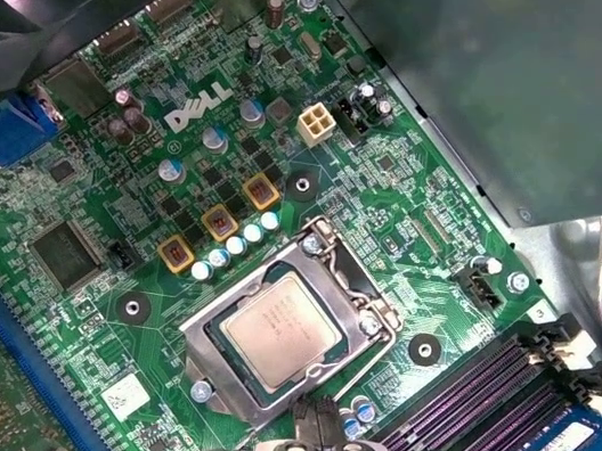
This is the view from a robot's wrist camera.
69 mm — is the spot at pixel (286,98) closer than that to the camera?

No

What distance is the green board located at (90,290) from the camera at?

157 mm

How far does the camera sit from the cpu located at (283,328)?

156 mm

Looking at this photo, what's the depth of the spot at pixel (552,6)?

107 mm

